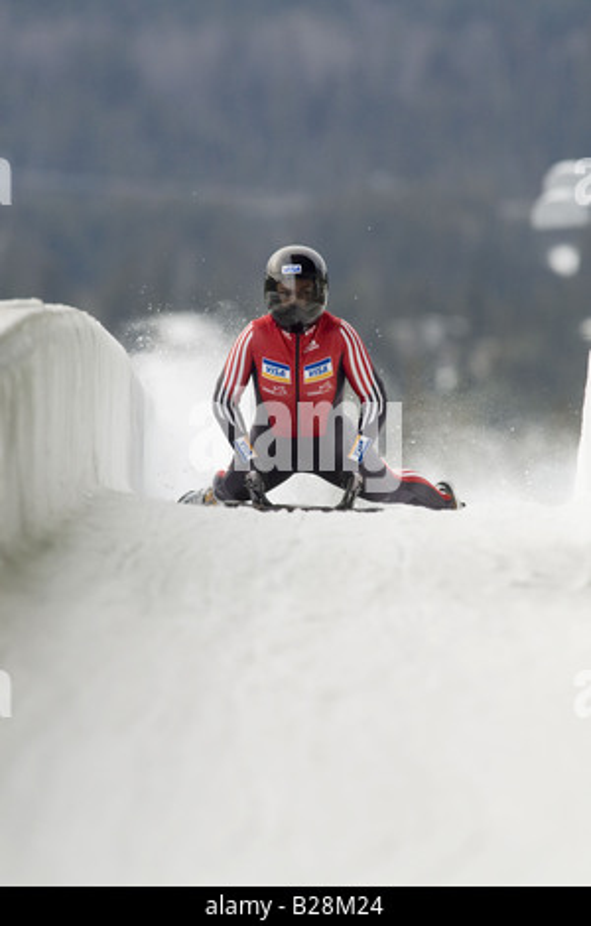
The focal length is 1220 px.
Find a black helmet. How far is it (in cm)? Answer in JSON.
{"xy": [294, 288], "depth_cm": 414.4}
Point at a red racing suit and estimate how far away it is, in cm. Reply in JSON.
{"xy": [308, 406], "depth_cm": 435.4}
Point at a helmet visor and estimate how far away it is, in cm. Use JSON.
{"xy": [296, 300], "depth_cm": 416.0}
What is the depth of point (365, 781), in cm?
222.1
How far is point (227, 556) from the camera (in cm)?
250.0
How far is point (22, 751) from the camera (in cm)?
223.2
